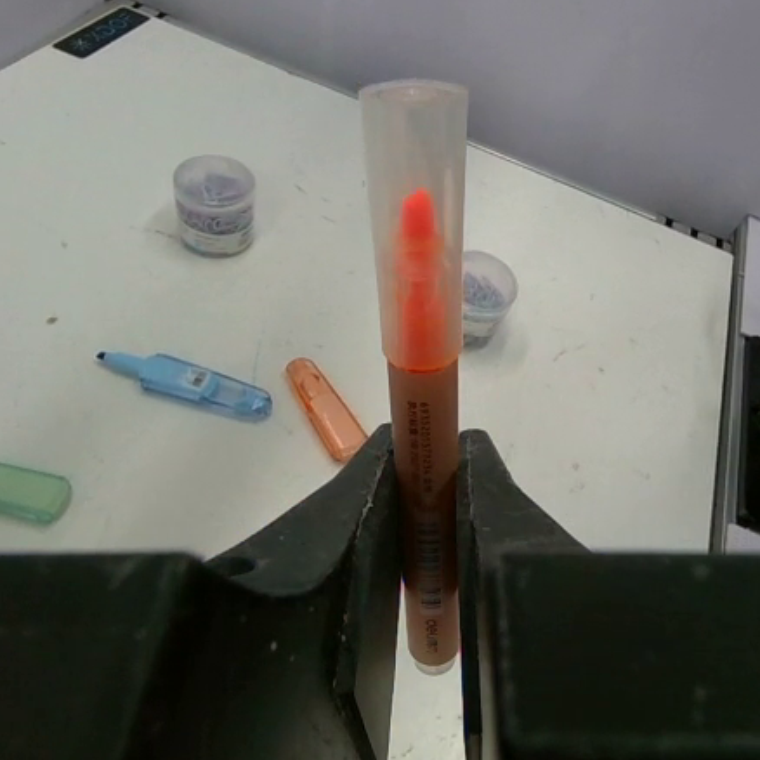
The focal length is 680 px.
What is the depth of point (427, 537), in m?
0.121
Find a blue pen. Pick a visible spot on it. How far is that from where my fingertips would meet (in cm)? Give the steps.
Where the fingertips would meet: at (434, 444), depth: about 14.9 cm
Blue pen: at (162, 373), depth: about 44.2 cm
Ahead = object depth - fingertip depth = 44.2 - 14.9 = 29.3 cm
Right of the fingertips: about -18.8 cm
Down from the fingertips: about -1.3 cm
Total distance = sqrt(ahead^2 + right^2 + down^2) = sqrt(29.3^2 + (-18.8)^2 + (-1.3)^2) = 34.8 cm
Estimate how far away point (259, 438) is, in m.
0.445
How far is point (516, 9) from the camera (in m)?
0.661
